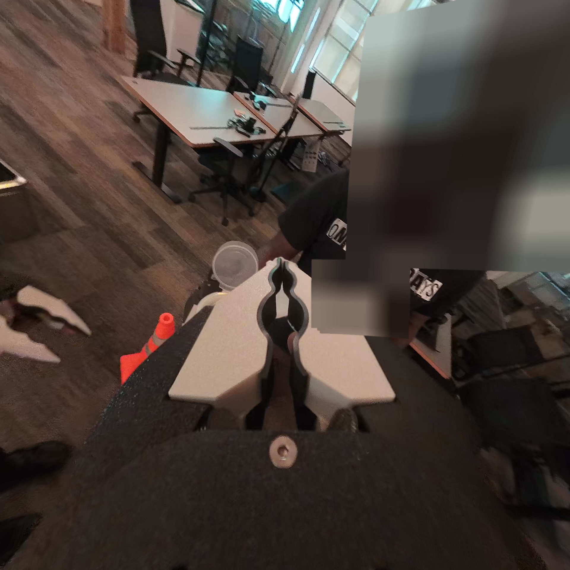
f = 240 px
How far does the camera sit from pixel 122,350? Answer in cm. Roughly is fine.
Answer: About 137 centimetres
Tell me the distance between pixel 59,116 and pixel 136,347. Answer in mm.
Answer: About 2303 millimetres
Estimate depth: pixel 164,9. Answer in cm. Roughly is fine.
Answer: About 353 centimetres
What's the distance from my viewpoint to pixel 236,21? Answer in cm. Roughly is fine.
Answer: About 463 centimetres
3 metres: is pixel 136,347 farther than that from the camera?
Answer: Nope
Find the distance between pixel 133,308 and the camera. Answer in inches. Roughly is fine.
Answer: About 60 inches
